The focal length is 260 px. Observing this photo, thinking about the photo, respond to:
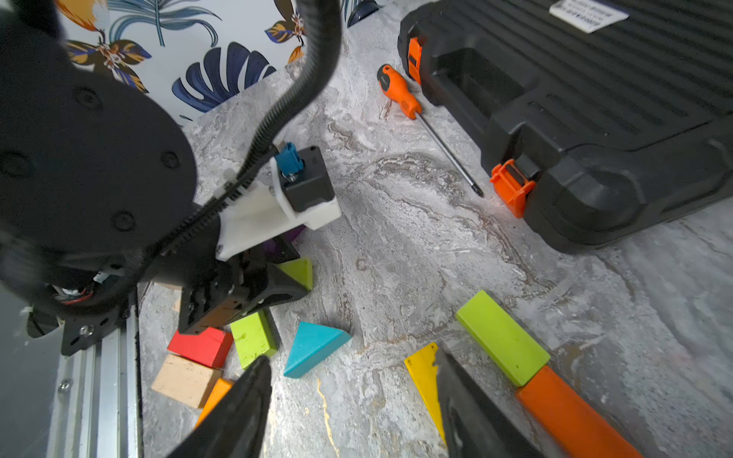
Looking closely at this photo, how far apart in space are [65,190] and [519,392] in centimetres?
25.8

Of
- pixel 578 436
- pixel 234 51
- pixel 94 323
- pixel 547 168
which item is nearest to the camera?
pixel 578 436

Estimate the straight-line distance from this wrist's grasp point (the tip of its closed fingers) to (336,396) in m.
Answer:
0.146

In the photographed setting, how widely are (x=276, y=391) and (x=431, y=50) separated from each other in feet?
1.278

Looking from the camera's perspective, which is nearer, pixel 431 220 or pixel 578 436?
pixel 578 436

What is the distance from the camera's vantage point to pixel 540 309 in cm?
21.3

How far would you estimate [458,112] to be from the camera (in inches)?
11.47

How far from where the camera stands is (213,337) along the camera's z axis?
251 millimetres

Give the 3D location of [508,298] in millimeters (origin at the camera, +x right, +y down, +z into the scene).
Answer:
(134, 60, 223)

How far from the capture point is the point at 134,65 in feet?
1.522

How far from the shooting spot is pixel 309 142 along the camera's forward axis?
15.55 inches

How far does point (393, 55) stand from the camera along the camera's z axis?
18.74 inches

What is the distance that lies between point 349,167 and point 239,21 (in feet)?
1.342

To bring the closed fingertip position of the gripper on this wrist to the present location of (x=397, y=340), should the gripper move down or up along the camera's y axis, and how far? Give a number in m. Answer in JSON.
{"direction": "down", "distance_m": 0.045}

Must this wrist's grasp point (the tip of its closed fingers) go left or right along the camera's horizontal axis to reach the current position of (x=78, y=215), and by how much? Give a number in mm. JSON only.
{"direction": "left", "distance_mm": 88}

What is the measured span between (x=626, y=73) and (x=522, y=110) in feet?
0.310

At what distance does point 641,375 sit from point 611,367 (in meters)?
0.017

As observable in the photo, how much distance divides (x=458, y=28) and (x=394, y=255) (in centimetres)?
28.1

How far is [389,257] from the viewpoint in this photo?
26.7 centimetres

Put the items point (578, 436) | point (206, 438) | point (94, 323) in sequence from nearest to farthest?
point (206, 438) < point (578, 436) < point (94, 323)

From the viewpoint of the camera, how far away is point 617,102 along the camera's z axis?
0.690ft

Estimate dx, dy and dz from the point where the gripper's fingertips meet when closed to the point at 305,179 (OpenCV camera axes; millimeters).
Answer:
(-34, -78, 77)

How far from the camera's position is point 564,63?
0.819 ft

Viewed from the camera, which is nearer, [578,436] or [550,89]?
[578,436]

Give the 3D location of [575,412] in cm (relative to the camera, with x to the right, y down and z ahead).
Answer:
(14.3, 11.4, 16.6)

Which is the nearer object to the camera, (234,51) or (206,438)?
(206,438)

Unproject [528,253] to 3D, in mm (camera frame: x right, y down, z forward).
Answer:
(162, 26, 239)
